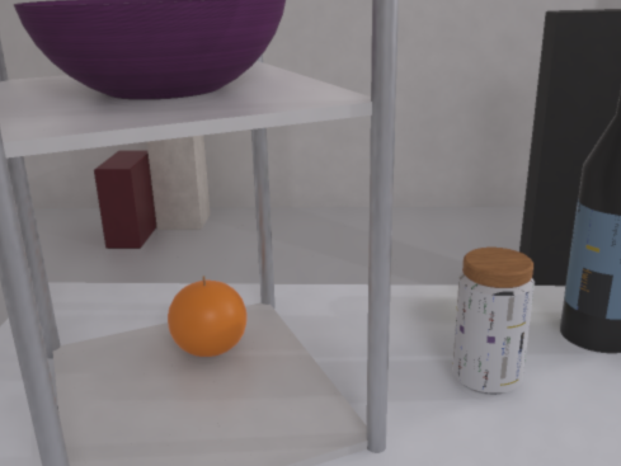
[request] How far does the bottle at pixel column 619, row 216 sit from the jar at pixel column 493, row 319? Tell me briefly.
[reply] About 16.5 cm apart.
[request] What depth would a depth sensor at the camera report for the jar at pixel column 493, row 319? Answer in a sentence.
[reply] I'd estimate 56.9 cm.
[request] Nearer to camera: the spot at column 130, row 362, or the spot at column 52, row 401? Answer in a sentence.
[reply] The closer one is the spot at column 52, row 401.
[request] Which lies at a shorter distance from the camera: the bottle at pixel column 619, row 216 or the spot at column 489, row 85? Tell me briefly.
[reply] Going with the bottle at pixel column 619, row 216.
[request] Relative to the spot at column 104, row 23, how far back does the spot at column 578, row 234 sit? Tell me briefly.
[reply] About 26.0 cm.
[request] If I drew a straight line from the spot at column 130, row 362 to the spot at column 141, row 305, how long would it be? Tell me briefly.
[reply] Roughly 14.2 cm.
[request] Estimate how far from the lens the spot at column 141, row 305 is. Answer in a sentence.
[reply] It's roughly 78.2 cm from the lens.
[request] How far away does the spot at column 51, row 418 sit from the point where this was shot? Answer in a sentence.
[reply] I'd estimate 40.6 cm.
